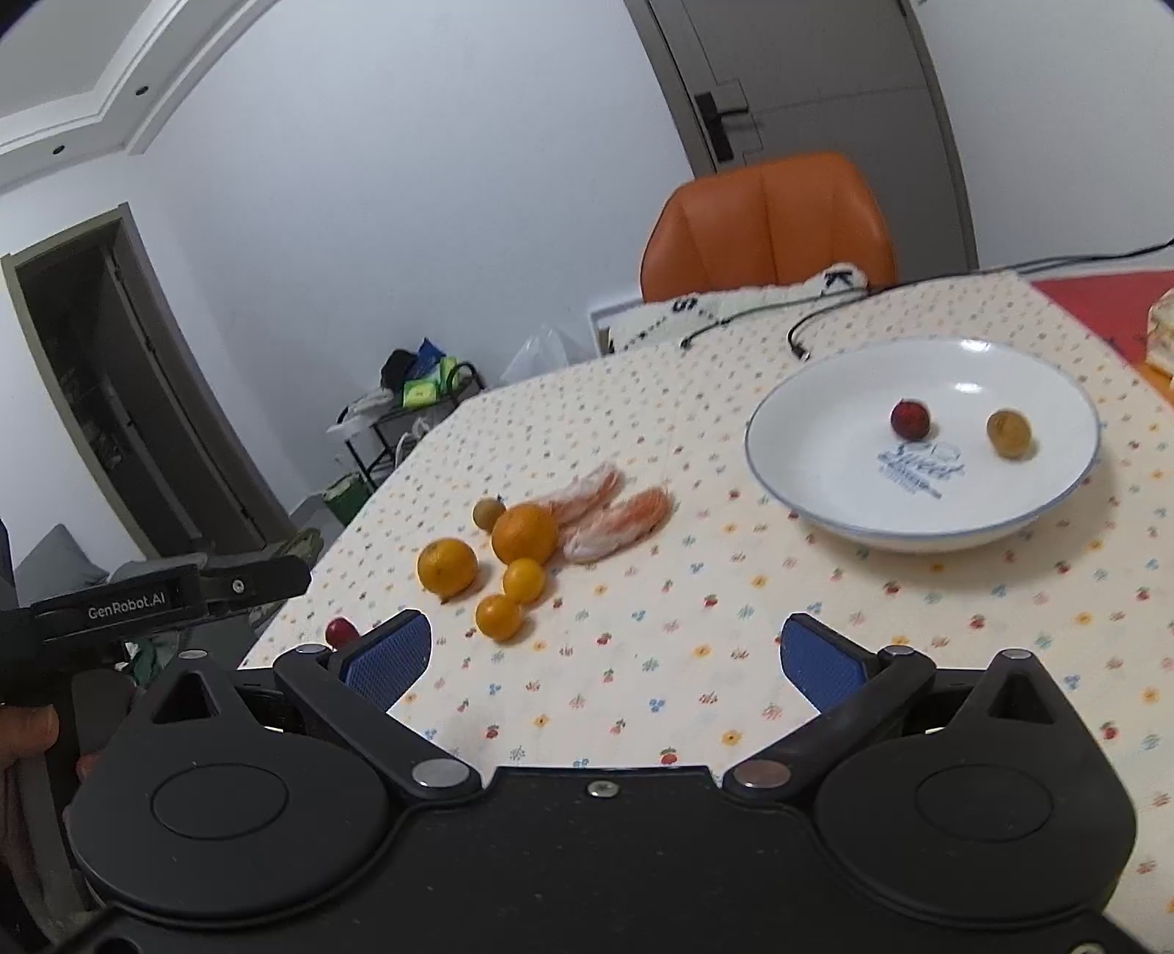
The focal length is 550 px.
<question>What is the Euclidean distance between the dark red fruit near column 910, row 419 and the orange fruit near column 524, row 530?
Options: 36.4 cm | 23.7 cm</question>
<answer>23.7 cm</answer>
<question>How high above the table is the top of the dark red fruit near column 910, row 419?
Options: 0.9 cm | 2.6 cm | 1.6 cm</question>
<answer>2.6 cm</answer>
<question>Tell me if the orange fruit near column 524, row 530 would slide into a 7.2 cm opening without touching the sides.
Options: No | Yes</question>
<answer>Yes</answer>
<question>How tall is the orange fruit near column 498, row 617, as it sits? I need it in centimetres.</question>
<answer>2.1 cm</answer>
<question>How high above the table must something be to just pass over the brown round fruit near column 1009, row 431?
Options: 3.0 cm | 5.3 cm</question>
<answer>3.0 cm</answer>
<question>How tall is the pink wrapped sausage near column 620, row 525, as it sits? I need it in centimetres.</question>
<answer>2.1 cm</answer>
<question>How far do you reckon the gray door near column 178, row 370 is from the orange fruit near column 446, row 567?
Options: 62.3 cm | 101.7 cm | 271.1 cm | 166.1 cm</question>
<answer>271.1 cm</answer>
